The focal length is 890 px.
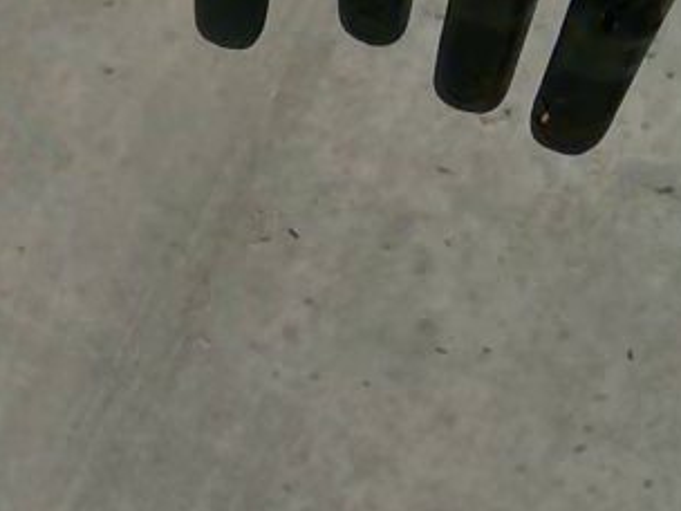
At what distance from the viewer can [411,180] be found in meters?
0.706

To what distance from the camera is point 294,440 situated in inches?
26.96

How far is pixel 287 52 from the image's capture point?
73.6cm

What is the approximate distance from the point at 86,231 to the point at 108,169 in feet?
0.185

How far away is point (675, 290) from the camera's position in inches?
26.29

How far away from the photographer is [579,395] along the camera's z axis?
665mm

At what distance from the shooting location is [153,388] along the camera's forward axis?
0.705 m

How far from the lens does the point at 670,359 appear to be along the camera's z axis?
0.661 metres

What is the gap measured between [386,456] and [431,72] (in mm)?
297

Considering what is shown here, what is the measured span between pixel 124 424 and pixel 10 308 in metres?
0.146

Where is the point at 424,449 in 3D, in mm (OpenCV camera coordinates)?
(62, 147, 672)

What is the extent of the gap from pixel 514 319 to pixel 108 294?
32.3 centimetres

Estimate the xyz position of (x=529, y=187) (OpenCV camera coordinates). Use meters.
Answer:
(0.137, -0.049, 0.693)

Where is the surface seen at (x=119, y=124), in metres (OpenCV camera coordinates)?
(-0.188, -0.111, 0.746)

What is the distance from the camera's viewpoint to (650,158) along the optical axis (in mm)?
685

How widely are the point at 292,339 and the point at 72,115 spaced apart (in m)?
0.274

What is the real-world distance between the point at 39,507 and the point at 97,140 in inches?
12.47

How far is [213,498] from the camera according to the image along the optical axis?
685 millimetres
